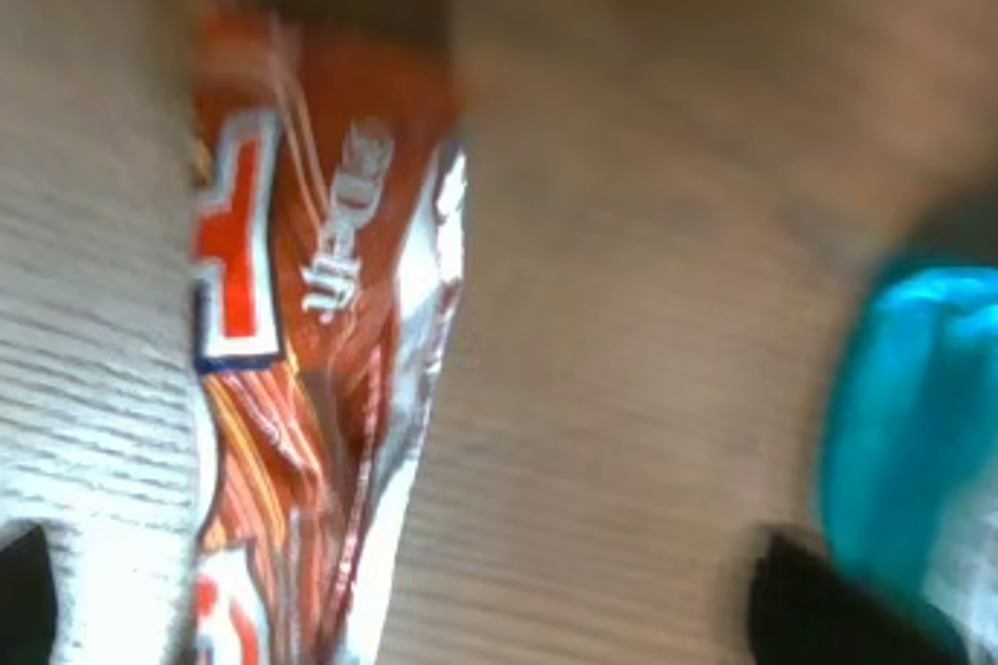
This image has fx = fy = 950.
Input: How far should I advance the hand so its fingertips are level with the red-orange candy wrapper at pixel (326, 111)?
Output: 2.2 in
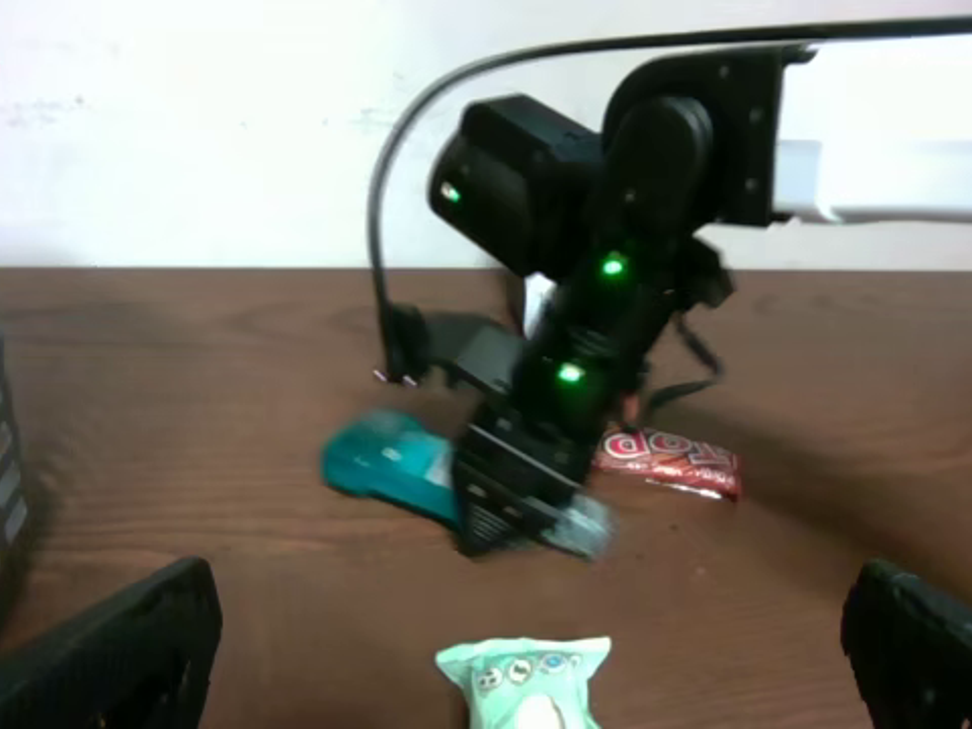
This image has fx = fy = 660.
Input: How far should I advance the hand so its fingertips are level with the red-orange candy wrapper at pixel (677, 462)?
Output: 12.6 in
